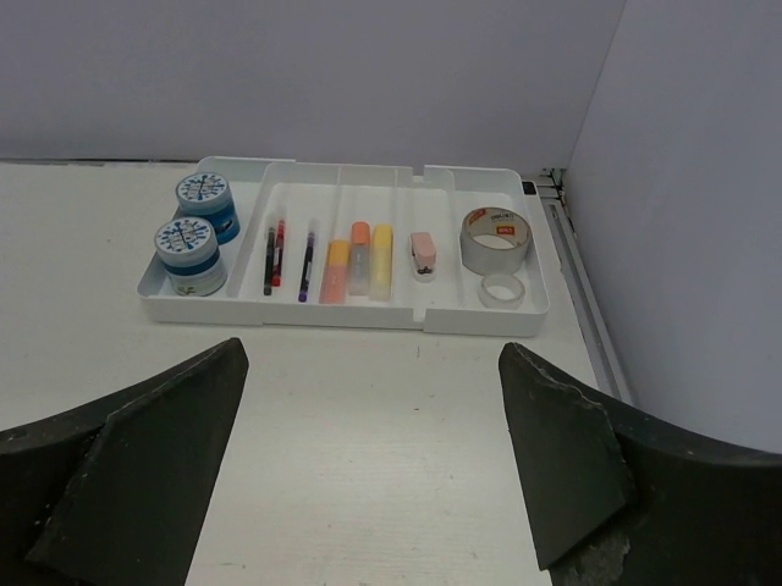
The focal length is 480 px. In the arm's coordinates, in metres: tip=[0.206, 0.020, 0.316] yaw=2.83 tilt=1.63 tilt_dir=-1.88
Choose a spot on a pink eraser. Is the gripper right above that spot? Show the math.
Pink eraser: pixel (424, 253)
Spot straight below the gripper: (378, 582)
Gap right in the image: about 0.047 m
Gap up in the image: about 0.333 m
Image right, in the arm's axes = (cos(yaw), sin(yaw)) = (cos(2.83), sin(2.83)) = (-0.952, 0.307)
Image up, in the arm's axes = (-sin(yaw), cos(yaw)) = (-0.307, -0.952)
Move = gap right * image right + gap up * image up = 0.047 * (-0.952, 0.307) + 0.333 * (-0.307, -0.952) = (-0.147, -0.303) m
Target = tip + move = (0.206, 0.020) + (-0.147, -0.303) = (0.059, -0.283) m
Distance to move = sqrt((-0.147)^2 + (-0.303)^2) = 0.337 m
Lined up (within 0.02 m)? 0.337 >= 0.02, so no
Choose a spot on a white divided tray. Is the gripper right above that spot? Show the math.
White divided tray: pixel (343, 320)
Spot straight below the gripper: (378, 582)
Gap right in the image: about -0.043 m
Gap up in the image: about 0.252 m
Image right, in the arm's axes = (cos(yaw), sin(yaw)) = (cos(2.83), sin(2.83)) = (-0.952, 0.307)
Image up, in the arm's axes = (-sin(yaw), cos(yaw)) = (-0.307, -0.952)
Move = gap right * image right + gap up * image up = -0.043 * (-0.952, 0.307) + 0.252 * (-0.307, -0.952) = (-0.036, -0.253) m
Target = tip + move = (0.206, 0.020) + (-0.036, -0.253) = (0.170, -0.233) m
Distance to move = sqrt((-0.036)^2 + (-0.253)^2) = 0.256 m
Lined up (within 0.02 m)? 0.256 >= 0.02, so no
